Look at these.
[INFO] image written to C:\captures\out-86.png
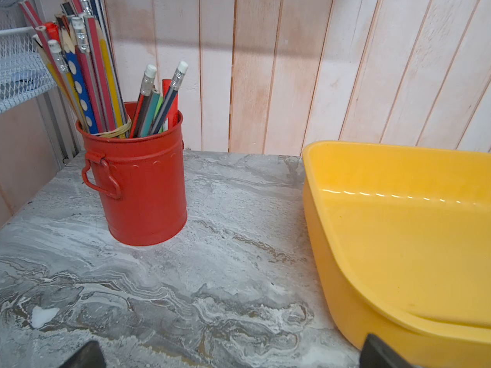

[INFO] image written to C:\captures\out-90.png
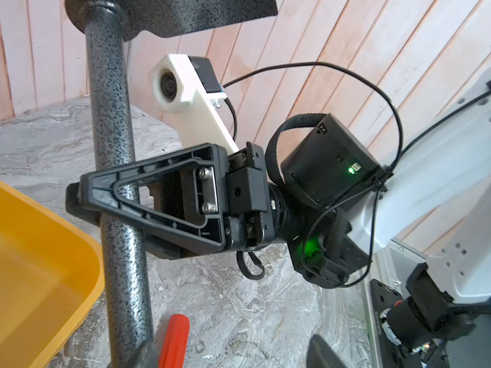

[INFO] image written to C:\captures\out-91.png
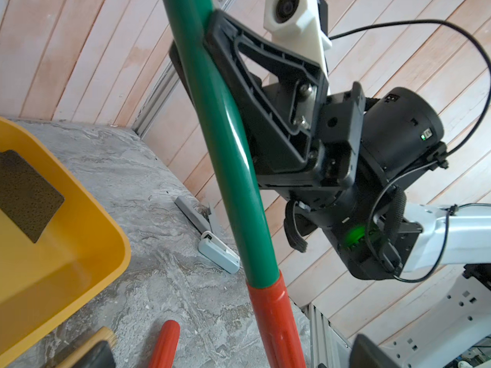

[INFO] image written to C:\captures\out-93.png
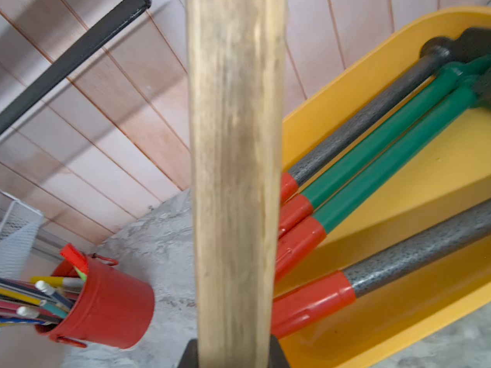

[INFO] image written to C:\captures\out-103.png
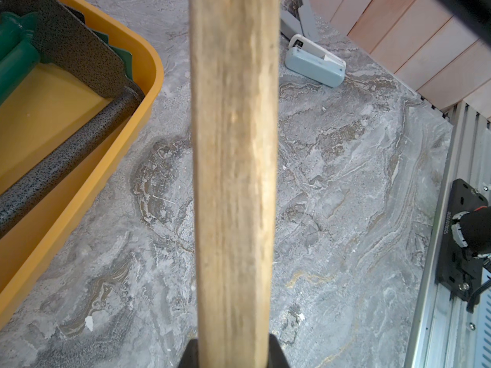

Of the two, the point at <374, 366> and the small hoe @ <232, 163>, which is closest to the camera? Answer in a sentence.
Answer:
Looking at the point at <374, 366> and the small hoe @ <232, 163>, the camera sits closer to the small hoe @ <232, 163>.
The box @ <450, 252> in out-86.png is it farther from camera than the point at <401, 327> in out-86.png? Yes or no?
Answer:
yes
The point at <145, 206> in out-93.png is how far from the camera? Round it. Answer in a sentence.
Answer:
In camera coordinates, the point at <145, 206> in out-93.png has a depth of 0.52 m.
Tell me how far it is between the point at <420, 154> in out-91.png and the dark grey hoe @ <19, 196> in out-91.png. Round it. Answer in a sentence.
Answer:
The actual distance between the point at <420, 154> in out-91.png and the dark grey hoe @ <19, 196> in out-91.png is close to 0.41 m.
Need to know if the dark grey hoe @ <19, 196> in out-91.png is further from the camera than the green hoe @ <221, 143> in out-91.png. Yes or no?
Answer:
yes
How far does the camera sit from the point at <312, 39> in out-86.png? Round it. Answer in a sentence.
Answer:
The point at <312, 39> in out-86.png lies at roughly 0.41 m from the camera.
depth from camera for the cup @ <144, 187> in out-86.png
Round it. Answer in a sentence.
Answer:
The camera depth at the cup @ <144, 187> in out-86.png is 0.23 m.
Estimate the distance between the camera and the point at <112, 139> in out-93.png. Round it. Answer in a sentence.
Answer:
The estimated depth of the point at <112, 139> in out-93.png from the camera is 0.42 m.
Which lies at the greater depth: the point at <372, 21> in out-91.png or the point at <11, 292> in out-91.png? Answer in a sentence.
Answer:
Between the point at <372, 21> in out-91.png and the point at <11, 292> in out-91.png, the more distant from the lens is the point at <372, 21> in out-91.png.
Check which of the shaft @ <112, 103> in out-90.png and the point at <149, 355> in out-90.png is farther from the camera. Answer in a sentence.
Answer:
From the camera's viewpoint, the farther of the shaft @ <112, 103> in out-90.png and the point at <149, 355> in out-90.png is the shaft @ <112, 103> in out-90.png.
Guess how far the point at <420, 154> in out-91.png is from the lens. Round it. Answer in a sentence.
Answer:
From the lens, the point at <420, 154> in out-91.png is about 0.21 m away.
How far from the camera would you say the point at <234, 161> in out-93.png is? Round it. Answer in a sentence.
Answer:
Looking through the camera, the point at <234, 161> in out-93.png is about 0.05 m away.
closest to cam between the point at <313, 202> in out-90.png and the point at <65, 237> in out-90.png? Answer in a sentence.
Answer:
Between the point at <313, 202> in out-90.png and the point at <65, 237> in out-90.png, the one closer to the camera is the point at <313, 202> in out-90.png.
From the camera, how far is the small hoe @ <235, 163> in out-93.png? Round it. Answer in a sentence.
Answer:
The small hoe @ <235, 163> in out-93.png is at a depth of 0.05 m.
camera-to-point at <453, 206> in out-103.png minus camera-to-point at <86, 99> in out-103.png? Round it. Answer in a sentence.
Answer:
The point at <453, 206> in out-103.png is more remote from the camera than the point at <86, 99> in out-103.png by 0.13 m.
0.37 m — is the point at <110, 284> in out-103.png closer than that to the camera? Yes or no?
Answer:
yes
